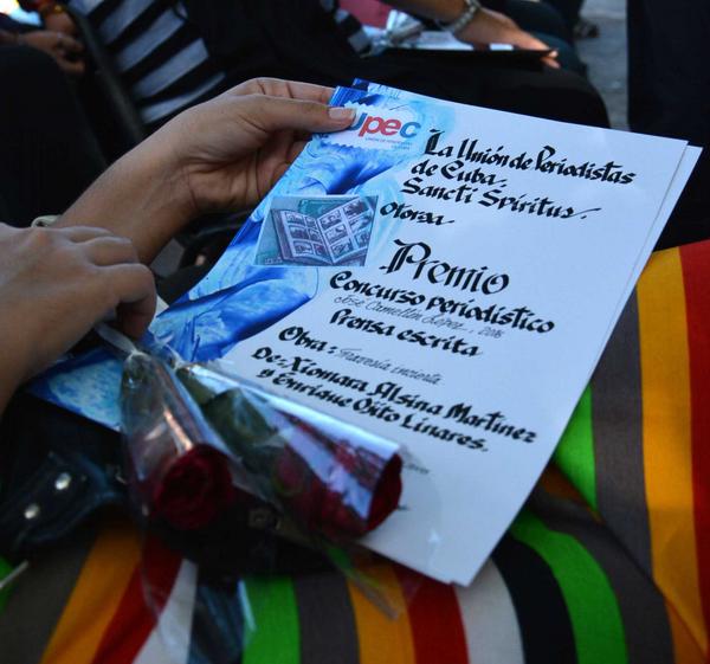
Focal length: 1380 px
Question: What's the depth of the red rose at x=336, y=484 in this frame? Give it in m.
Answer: 0.553 metres

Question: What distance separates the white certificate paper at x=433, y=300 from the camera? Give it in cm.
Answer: 65.9 centimetres

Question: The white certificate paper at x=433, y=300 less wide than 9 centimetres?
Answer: no

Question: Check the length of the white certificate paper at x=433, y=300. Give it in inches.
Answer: 12.2 inches

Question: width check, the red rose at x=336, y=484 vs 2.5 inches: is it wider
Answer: no

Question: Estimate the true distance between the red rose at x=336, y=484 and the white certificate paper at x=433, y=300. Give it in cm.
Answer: 13.8 centimetres

